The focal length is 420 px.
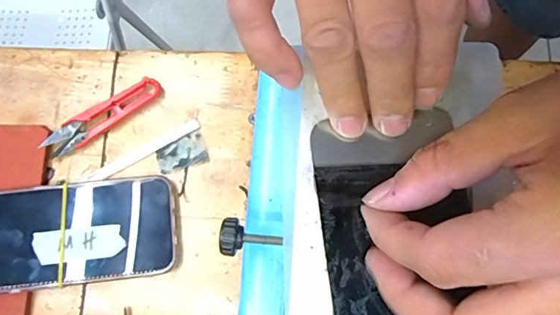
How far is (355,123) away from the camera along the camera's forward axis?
0.188 meters

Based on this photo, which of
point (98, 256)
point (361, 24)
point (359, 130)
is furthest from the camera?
point (98, 256)

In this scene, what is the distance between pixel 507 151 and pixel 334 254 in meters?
0.081

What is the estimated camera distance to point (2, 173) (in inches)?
12.48

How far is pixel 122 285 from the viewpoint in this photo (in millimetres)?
310

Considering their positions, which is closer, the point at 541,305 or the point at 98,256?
the point at 541,305

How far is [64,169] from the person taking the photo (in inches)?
13.00

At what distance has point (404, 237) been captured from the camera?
0.156 metres

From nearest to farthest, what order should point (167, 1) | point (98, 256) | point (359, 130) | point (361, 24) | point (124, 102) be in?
point (361, 24) < point (359, 130) < point (98, 256) < point (124, 102) < point (167, 1)

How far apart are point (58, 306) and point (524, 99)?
32.2 centimetres

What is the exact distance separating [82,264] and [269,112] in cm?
17.8

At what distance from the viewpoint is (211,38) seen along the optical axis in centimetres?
110.5

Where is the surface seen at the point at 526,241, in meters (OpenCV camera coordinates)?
(0.071, 0.024, 0.125)

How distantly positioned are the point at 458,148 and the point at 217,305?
0.719 feet

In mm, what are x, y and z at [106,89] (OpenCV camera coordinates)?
(-146, -57, 346)

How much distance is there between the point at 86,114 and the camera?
327mm

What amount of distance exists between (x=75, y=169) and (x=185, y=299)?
0.444 feet

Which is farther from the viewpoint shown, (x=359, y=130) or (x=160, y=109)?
(x=160, y=109)

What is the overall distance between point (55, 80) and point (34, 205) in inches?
4.25

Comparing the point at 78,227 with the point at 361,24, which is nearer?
the point at 361,24

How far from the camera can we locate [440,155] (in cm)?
16.4

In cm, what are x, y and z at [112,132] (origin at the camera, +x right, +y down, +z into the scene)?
(-13.7, -2.0, 33.7)

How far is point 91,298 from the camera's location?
0.307 meters
